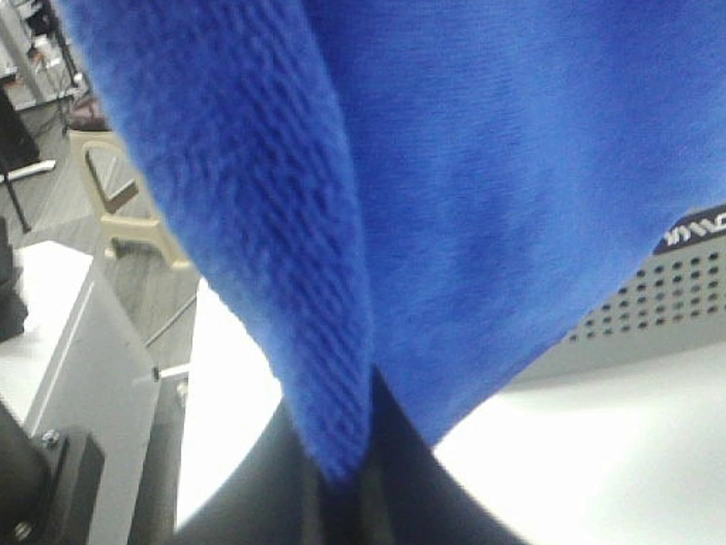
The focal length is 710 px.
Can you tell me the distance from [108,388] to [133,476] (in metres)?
0.16

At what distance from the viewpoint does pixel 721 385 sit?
0.43 m

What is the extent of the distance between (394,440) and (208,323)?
51.8 centimetres

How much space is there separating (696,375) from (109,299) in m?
1.03

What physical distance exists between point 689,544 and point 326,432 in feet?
1.10

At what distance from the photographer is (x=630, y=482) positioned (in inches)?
15.57

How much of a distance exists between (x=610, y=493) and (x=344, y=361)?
0.35 m

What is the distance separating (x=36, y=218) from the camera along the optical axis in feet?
7.40

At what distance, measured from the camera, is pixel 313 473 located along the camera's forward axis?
8.5 cm

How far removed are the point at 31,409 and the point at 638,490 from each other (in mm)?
783

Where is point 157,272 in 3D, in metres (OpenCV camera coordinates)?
(-0.540, 0.000, 1.844)

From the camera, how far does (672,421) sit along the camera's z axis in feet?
1.37

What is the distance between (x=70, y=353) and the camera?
1.05m

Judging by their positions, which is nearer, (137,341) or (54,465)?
(54,465)

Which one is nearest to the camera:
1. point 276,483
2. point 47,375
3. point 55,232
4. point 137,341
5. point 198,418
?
point 276,483

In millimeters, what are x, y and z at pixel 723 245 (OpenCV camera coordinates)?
(195, -15, 397)

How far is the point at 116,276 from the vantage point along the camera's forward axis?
6.153 feet

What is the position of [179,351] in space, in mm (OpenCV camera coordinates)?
(-408, 176, 1568)

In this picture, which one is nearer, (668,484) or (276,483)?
(276,483)

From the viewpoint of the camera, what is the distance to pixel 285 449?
0.294ft

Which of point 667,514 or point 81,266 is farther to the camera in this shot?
point 81,266

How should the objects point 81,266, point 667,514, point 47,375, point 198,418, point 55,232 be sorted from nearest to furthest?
point 667,514 → point 198,418 → point 47,375 → point 81,266 → point 55,232

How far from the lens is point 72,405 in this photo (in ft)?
3.40
